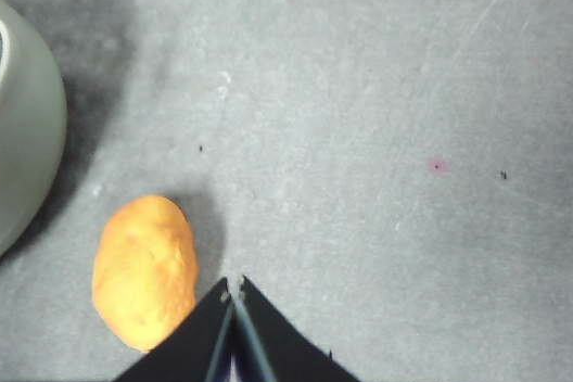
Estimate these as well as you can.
Quick one: is the potato under 9 centimetres wide? Answer: Yes
In the real world, how long is the potato (cm)? Round it. Say it as you would aloud. Answer: Nine centimetres
Estimate the distance from the camera to the potato. Answer in cm. Round it. Say it as you would aloud. Answer: Twenty-eight centimetres
